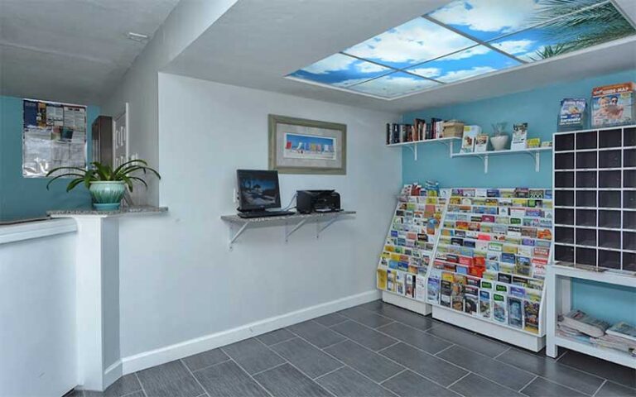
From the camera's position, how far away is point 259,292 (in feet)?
10.6

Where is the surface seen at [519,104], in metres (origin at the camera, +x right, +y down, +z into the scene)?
(1.92, -0.90, 3.32)

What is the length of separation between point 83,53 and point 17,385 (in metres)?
2.52

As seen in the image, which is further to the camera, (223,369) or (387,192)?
(387,192)

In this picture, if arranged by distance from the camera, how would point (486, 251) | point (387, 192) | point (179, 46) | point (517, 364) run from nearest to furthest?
1. point (179, 46)
2. point (517, 364)
3. point (486, 251)
4. point (387, 192)

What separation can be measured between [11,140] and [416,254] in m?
4.95

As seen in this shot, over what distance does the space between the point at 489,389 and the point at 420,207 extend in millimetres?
2080

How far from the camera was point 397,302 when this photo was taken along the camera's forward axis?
12.9 feet

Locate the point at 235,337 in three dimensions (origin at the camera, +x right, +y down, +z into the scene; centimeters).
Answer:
(-72, 122, 306)

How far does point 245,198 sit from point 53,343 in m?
1.57

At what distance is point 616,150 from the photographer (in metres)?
2.58

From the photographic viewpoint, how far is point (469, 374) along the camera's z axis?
2525 millimetres

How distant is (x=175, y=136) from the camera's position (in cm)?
273

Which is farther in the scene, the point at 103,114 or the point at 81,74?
the point at 103,114

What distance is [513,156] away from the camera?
3410 millimetres

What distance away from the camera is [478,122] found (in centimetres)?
365

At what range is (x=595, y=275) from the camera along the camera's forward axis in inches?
98.6

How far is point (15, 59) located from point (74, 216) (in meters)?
1.83

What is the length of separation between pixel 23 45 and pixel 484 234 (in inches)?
169

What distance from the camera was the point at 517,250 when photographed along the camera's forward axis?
10.2 feet

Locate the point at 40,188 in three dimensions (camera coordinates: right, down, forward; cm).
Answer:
(-346, -13, 436)

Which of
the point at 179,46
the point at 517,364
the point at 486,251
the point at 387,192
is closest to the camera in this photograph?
the point at 179,46
